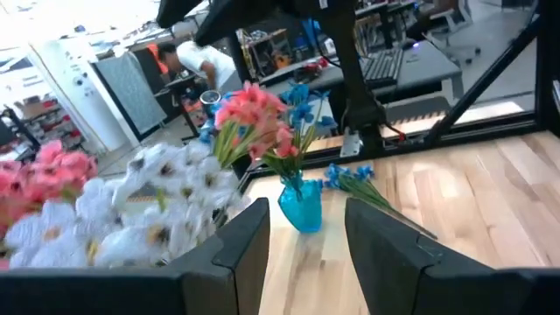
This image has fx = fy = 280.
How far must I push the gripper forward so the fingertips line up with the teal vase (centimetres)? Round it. 39cm
